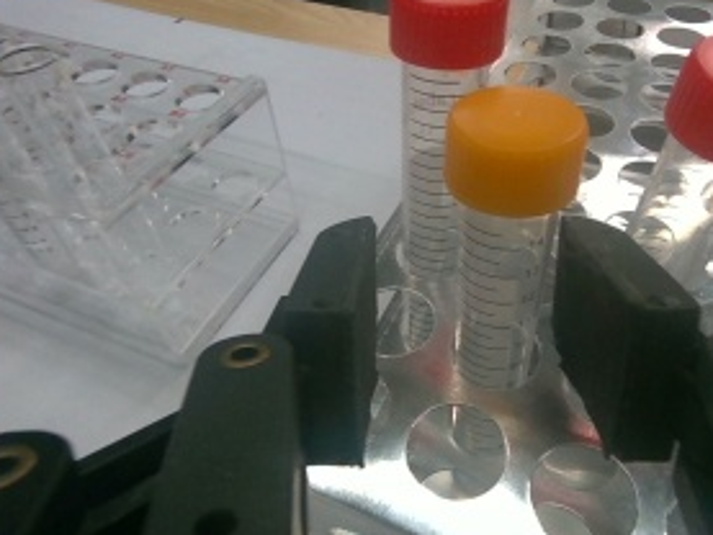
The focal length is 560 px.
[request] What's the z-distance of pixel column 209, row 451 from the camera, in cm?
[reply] 6.0 cm, roughly.
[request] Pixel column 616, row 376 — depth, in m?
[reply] The depth is 0.070 m.
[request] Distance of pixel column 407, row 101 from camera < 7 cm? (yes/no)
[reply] no
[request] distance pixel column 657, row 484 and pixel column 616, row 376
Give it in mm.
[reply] Best guess: 38 mm.
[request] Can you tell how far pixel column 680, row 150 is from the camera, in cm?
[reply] It's roughly 7.9 cm from the lens.
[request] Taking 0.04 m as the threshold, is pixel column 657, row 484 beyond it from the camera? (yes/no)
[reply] yes
